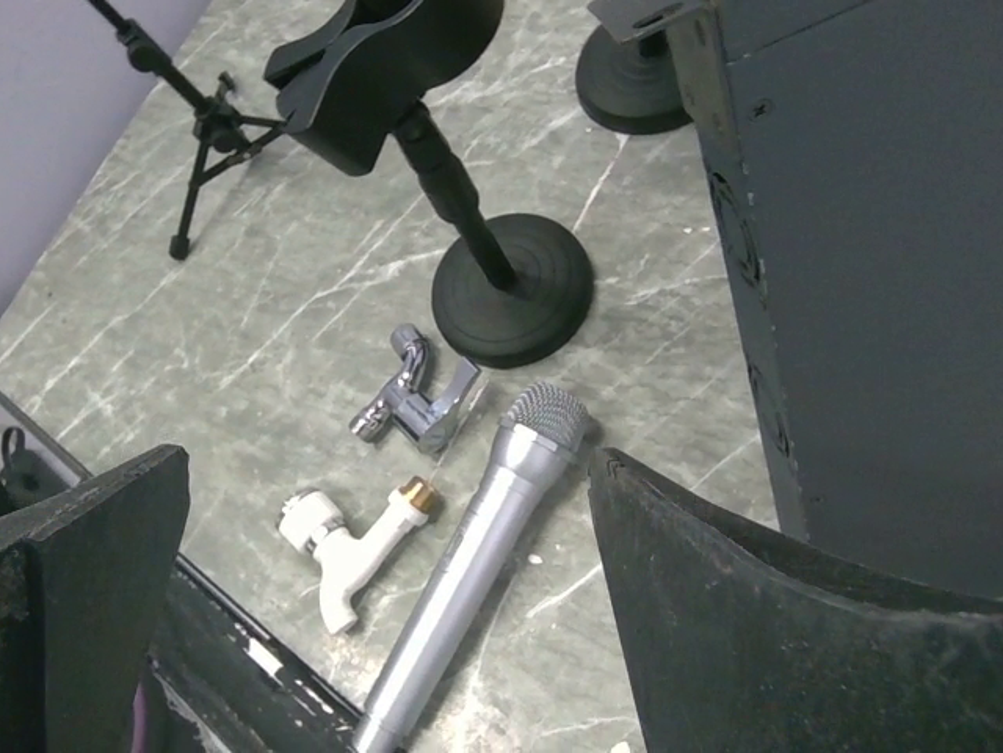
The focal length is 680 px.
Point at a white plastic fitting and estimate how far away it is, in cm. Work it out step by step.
Location: (312, 526)
Opposite edges: (292, 497), (383, 561)
Span in the image = √((383 − 292)² + (561 − 497)²) = 111 px
Actual span ≈ 7.1 cm
Distance = focal length × actual span ÷ span in the image = 680 × 7.1 ÷ 111 = 43.5 cm
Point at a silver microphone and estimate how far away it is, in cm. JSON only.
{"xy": [547, 422], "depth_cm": 37.9}
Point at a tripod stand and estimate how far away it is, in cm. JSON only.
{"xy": [220, 121], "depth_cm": 55.2}
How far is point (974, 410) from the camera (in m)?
0.225
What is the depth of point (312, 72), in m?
0.272
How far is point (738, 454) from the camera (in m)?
0.375
